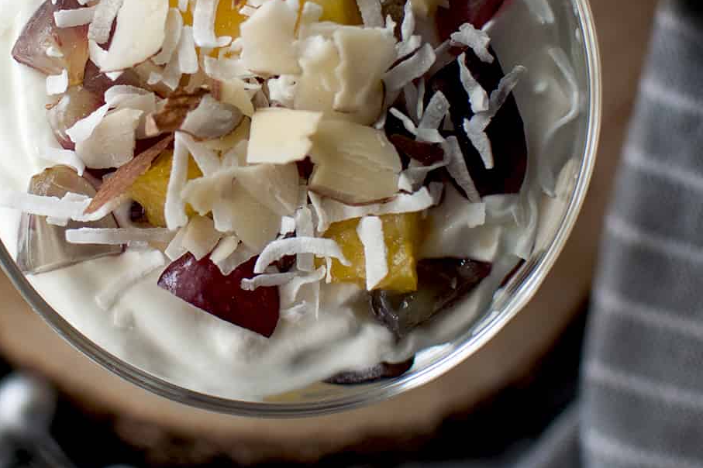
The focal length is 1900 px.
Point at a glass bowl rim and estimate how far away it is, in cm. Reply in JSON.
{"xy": [528, 269], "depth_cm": 27.2}
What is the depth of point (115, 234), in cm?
25.1
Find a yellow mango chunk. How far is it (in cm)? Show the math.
Location: (395, 252)
Edges: (324, 235), (415, 252)
Apparent size = √((415 − 324)² + (252 − 235)²) = 93 px
Real size ≈ 1.2 cm
Distance = focal length × real size / apparent size = 1900 × 1.2 / 93 = 24.5 cm
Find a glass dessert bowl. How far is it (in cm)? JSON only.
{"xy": [277, 92], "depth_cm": 24.7}
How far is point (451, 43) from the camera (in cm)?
25.1
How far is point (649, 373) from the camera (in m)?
0.345
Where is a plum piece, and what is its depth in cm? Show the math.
Location: (496, 130)
Edges: (463, 49), (513, 193)
Apparent size = √((513 − 463)² + (193 − 49)²) = 152 px
Real size ≈ 2.1 cm
Distance = focal length × real size / apparent size = 1900 × 2.1 / 152 = 26.2 cm
